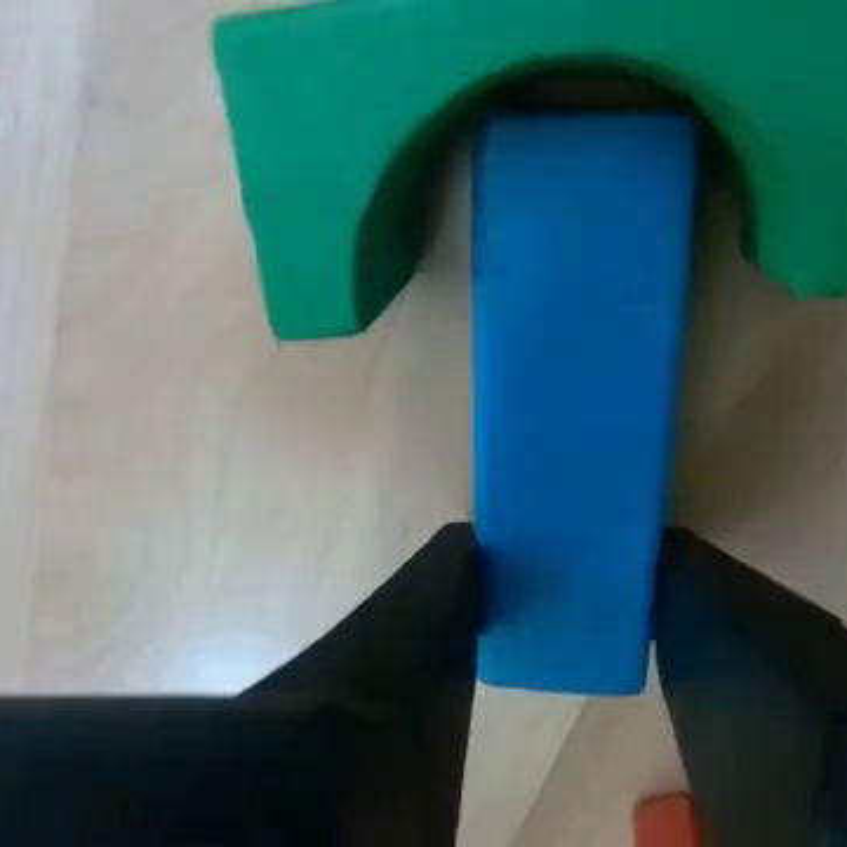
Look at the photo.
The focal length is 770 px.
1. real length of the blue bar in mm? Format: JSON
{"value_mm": 71}
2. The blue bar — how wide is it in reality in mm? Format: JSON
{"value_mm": 23}
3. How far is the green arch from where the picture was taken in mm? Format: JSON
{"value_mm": 68}
